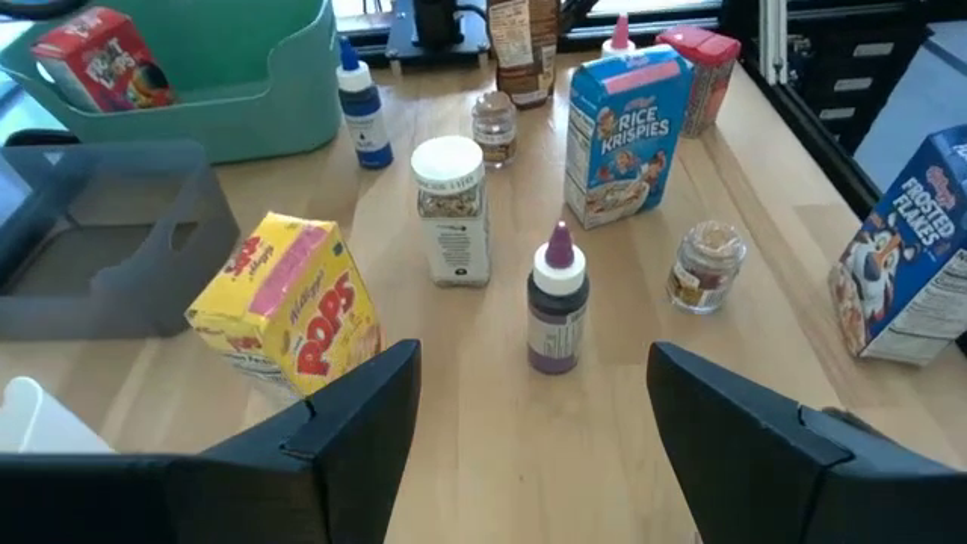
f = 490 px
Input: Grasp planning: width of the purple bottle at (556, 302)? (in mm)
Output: around 33 mm
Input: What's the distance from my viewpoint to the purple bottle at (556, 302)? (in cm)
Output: around 26.8 cm
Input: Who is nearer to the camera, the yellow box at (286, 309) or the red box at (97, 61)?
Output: the yellow box
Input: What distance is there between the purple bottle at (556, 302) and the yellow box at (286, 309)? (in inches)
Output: around 5.4 in
